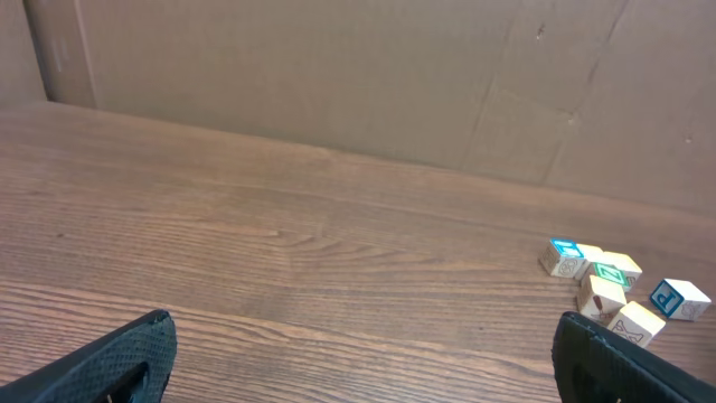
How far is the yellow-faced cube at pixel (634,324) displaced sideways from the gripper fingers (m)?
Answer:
right: 0.246 metres
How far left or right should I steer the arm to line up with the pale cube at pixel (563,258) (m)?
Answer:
right: 0.227 metres
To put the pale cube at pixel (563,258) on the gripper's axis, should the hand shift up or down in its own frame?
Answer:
down
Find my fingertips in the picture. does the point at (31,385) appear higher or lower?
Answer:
lower
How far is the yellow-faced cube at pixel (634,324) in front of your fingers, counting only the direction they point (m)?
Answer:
~0.170 metres
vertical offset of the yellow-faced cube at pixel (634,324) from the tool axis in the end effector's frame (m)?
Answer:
down: 0.166 metres
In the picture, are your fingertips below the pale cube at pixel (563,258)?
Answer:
yes
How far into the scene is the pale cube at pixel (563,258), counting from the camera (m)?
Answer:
~0.402 metres
